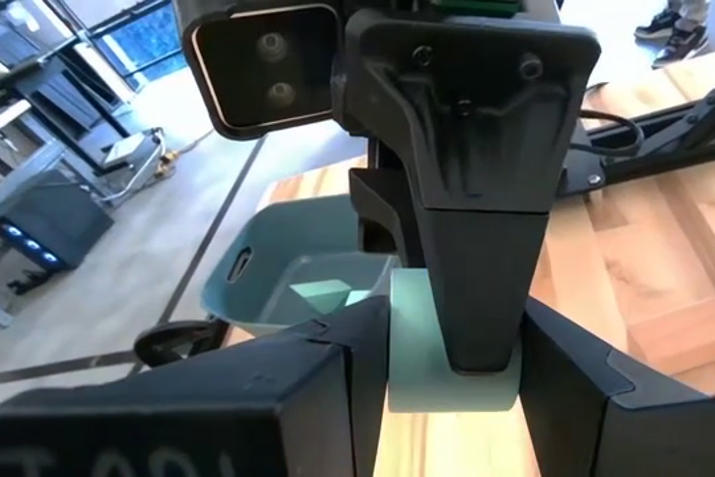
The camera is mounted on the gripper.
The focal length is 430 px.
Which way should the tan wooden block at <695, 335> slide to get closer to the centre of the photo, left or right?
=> Left
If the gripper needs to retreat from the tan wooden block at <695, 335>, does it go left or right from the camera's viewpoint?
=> Left
